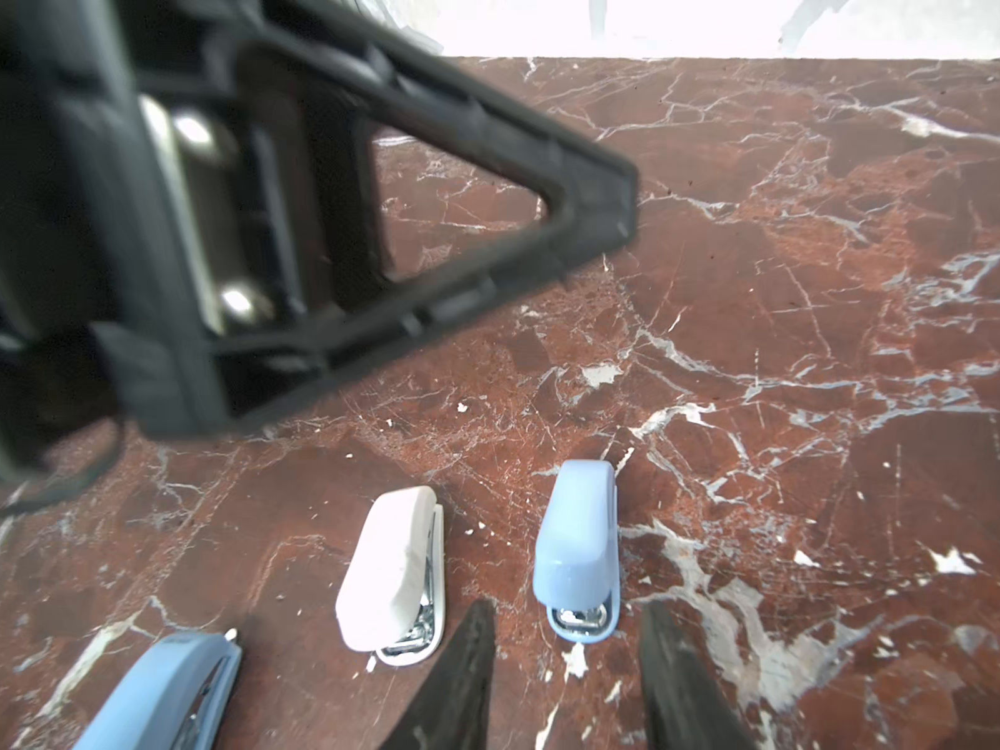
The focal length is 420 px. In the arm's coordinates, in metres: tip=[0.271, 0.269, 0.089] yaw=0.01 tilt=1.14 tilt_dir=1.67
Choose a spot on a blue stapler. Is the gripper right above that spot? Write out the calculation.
Blue stapler: at (574, 582)
Where the gripper would land: (599, 664)
Offset right in the image ≈ -0.003 m
Offset up in the image ≈ 0.019 m
Image right, in the arm's axes = (cos(yaw), sin(yaw)) = (cos(0.01), sin(0.01)) = (1.000, 0.010)
Image up, in the arm's axes = (-sin(yaw), cos(yaw)) = (-0.010, 1.000)
Move = offset right * image right + offset up * image up = -0.003 * (1.000, 0.010) + 0.019 * (-0.010, 1.000) = (-0.003, 0.019) m
New position = tip + move = (0.271, 0.269) + (-0.003, 0.019) = (0.268, 0.288) m
Distance to move = sqrt((-0.003)^2 + 0.019^2) = 0.019 m
Lined up (within 0.02 m)? 0.019 < 0.02, so yes
